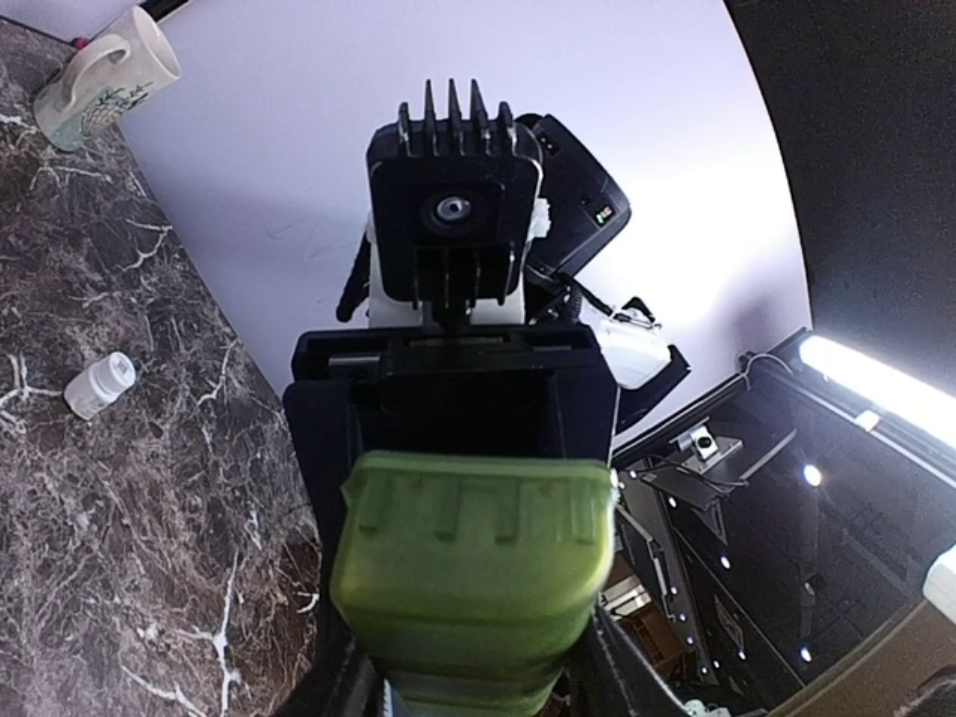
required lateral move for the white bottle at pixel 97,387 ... left
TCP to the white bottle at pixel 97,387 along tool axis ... 180mm
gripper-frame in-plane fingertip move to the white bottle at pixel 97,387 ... left: 243mm and down: 41mm
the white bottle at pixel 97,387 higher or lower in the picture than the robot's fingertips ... higher
